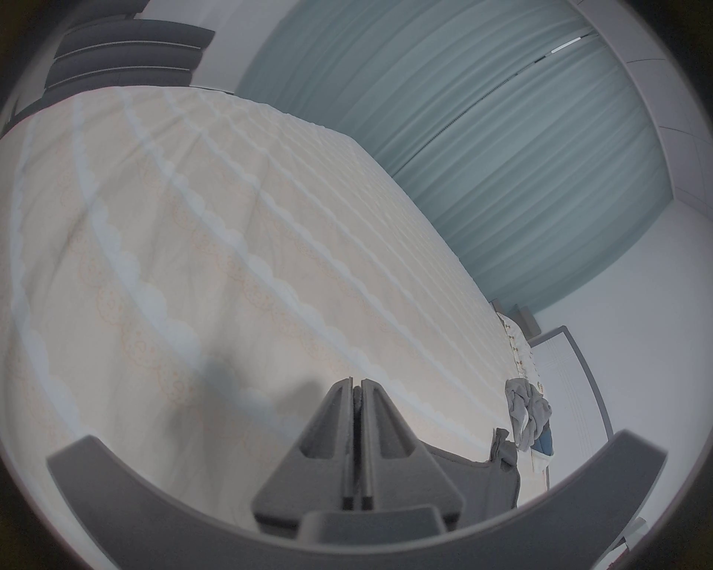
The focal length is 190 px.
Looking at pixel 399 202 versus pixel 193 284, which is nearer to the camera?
pixel 193 284

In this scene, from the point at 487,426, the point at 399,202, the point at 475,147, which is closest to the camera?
the point at 487,426

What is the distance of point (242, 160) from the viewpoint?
0.638 ft

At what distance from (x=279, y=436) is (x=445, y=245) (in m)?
1.001

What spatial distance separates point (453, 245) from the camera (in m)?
1.264

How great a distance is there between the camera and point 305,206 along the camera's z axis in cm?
23.3

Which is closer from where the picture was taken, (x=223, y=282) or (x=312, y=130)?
(x=223, y=282)

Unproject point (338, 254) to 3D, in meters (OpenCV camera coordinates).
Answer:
(-0.021, -0.037, 0.228)

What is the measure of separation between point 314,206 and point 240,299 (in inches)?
6.93

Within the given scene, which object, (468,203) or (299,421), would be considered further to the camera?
(468,203)

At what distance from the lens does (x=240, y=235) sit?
14.4cm

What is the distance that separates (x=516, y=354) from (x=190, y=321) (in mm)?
1361

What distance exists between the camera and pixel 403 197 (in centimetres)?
81.6

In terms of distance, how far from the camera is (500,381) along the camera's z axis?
1.539 ft

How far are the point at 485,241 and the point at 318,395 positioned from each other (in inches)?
57.41

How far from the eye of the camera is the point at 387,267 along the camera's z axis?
30.1 cm

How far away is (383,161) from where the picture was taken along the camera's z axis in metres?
1.116

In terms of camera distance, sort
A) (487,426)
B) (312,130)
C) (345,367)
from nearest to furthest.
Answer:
(345,367)
(487,426)
(312,130)

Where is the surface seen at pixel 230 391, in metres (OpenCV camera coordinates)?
(-0.072, 0.060, 0.089)

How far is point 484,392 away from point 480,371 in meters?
0.052

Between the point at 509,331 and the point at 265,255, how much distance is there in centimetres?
143.7

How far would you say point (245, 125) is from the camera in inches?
9.67

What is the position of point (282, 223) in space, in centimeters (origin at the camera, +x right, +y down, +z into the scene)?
(-7.6, -6.5, 18.8)
